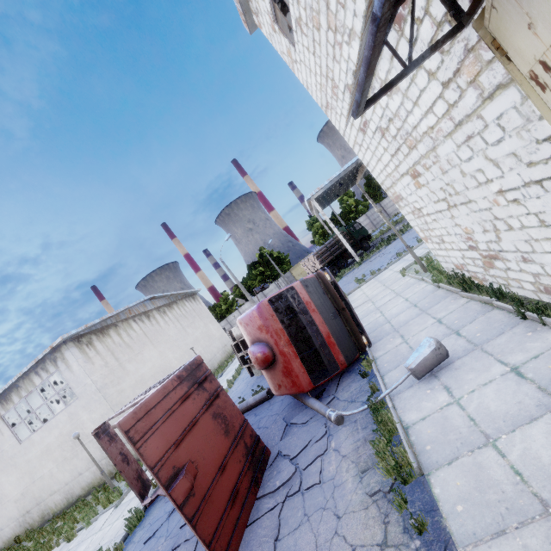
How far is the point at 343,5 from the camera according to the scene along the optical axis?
4.71 metres

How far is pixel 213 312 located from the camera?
167 ft

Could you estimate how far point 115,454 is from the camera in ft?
32.0

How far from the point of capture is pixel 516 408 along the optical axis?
384cm

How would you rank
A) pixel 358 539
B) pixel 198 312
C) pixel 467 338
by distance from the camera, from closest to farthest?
1. pixel 358 539
2. pixel 467 338
3. pixel 198 312

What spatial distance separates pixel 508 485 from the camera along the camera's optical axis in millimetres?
3121

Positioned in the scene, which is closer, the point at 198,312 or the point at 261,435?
the point at 261,435

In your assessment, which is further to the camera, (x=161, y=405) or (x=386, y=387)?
(x=386, y=387)

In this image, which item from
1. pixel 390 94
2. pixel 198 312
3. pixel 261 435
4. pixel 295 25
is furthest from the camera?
pixel 198 312

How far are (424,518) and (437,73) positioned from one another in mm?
5893

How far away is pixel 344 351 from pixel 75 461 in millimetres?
18240

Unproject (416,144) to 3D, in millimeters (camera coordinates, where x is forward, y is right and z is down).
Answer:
(5625, 2874, -2681)

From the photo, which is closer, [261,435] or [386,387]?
[386,387]

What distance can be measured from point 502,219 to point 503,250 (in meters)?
0.92

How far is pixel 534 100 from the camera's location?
2.96m

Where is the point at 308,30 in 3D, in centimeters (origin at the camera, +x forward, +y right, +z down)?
(644, 77, -572)

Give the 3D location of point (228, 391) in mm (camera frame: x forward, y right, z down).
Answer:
(16078, -2738, 6758)

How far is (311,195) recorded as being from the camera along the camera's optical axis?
26375 millimetres

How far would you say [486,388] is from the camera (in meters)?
4.46

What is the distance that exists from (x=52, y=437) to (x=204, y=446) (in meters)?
17.1

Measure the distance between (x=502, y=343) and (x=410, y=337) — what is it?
2.57 meters

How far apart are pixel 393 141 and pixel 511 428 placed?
5836 millimetres

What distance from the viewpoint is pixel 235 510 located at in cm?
526
